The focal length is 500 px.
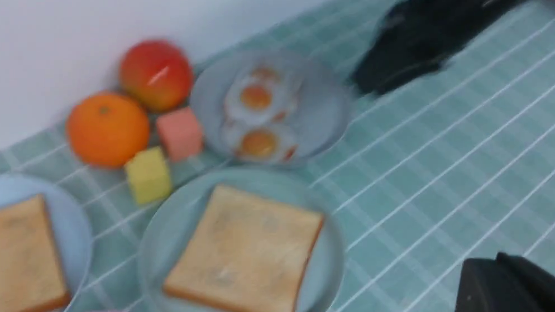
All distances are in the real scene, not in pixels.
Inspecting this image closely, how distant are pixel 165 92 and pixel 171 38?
89 millimetres

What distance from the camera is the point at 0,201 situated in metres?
0.496

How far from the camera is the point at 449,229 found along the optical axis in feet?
1.688

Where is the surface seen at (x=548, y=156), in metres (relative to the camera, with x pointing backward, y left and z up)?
(-0.589, -0.321, -0.001)

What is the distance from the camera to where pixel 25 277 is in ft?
1.417

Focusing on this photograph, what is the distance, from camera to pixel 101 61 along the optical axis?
1.832 ft

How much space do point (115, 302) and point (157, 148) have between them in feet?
0.582

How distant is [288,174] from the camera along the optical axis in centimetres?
54.8

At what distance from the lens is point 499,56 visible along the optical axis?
0.705 m

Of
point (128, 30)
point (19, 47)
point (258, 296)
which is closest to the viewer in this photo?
point (258, 296)

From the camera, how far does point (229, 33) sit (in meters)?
0.659

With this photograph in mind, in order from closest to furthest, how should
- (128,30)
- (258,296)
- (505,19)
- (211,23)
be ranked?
(258,296), (128,30), (211,23), (505,19)

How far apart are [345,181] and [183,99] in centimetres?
20.3

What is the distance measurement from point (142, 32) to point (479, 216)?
0.416 metres

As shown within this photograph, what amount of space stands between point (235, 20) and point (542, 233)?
1.436 ft

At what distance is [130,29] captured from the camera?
1.823ft

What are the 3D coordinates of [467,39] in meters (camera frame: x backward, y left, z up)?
(-0.406, -0.154, 0.094)

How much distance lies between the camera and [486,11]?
39.0 centimetres

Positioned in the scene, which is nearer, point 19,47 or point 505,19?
point 19,47

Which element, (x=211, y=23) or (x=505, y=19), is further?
(x=505, y=19)

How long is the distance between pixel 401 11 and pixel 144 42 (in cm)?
28.6

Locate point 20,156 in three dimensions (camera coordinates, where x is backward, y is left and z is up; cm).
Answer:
(-54.2, 26.8, -0.1)
